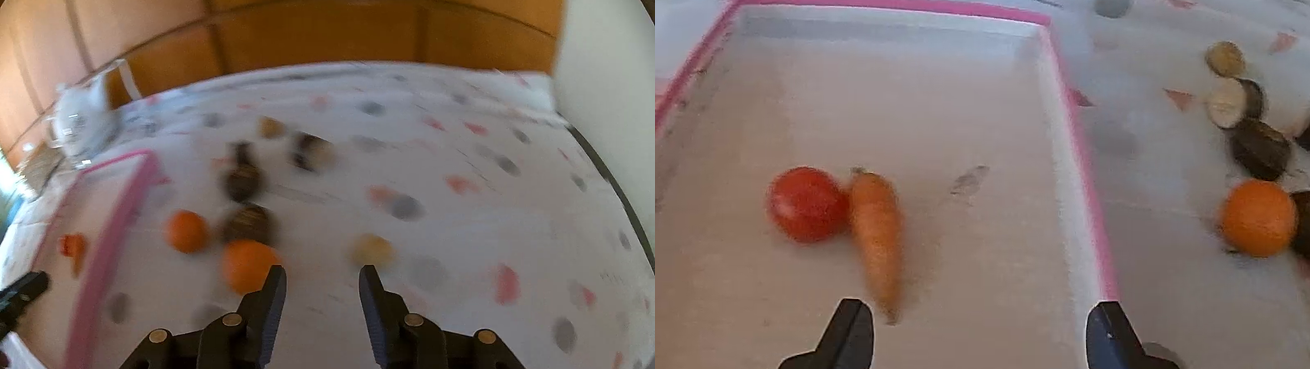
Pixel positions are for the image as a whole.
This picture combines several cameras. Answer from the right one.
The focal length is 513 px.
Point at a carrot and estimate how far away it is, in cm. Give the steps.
Position in the image: (878, 233)
Edge pixels: (874, 174), (880, 313)
Size in pixels = sqrt((880 - 874)**2 + (313 - 174)**2) = 139 px
Actual size ~ 5.3 cm
Depth = focal length * actual size / size in pixels = 513 * 5.3 / 139 = 19.6 cm
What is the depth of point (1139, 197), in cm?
24.4
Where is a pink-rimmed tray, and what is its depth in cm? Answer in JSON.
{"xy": [1068, 129], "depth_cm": 22.6}
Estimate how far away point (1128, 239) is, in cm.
22.3
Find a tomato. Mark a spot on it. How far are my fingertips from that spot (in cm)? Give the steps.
Where the fingertips would meet: pixel (976, 308), depth ~ 13.1 cm
Tomato: pixel (808, 204), depth ~ 18.1 cm
Ahead = object depth - fingertip depth = 18.1 - 13.1 = 5.0 cm
Right of the fingertips ~ -6.2 cm
Down from the fingertips ~ -2.4 cm
Straight-line distance = sqrt(ahead**2 + right**2 + down**2) = sqrt(5.0**2 + (-6.2)**2 + (-2.4)**2) = 8.3 cm
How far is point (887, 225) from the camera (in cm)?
18.5
